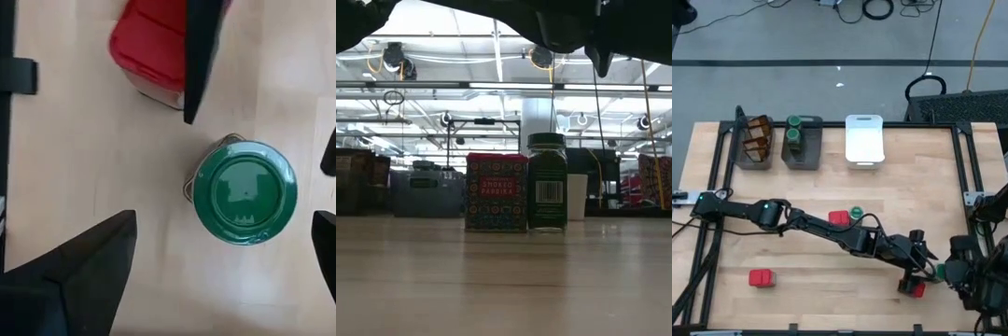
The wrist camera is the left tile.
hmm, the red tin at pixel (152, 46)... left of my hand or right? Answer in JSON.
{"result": "left"}
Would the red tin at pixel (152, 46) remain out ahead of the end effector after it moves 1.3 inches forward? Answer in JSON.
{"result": true}
